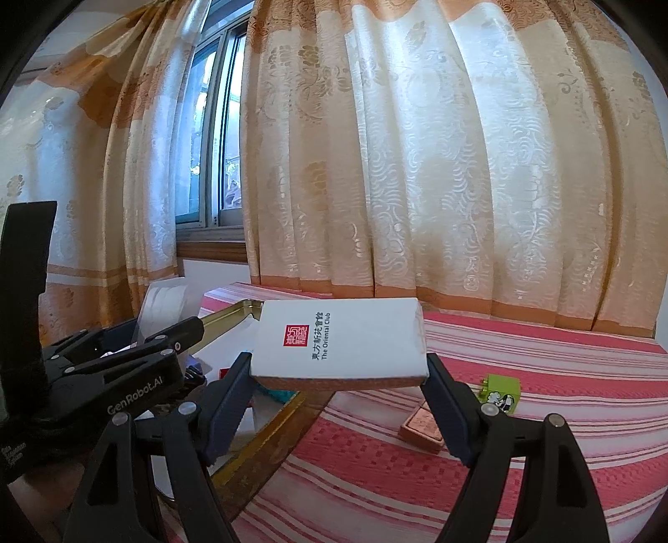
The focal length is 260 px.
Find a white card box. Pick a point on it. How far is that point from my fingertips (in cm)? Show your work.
Where the fingertips would meet: pixel (339, 359), depth ≈ 12.9 cm
White card box: pixel (365, 343), depth ≈ 10.6 cm
Ahead = object depth − fingertip depth = 10.6 − 12.9 = -2.3 cm
Right of the fingertips ≈ 1.1 cm
Down from the fingertips ≈ -1.3 cm
Distance = √(ahead² + right² + down²) = √((-2.3)² + 1.1² + (-1.3)²) = 2.9 cm
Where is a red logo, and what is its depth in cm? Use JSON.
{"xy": [295, 332], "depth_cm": 11.3}
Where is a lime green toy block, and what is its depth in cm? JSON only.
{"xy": [499, 391], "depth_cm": 20.1}
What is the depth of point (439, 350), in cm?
34.3
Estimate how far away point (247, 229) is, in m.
0.619
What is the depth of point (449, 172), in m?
0.395
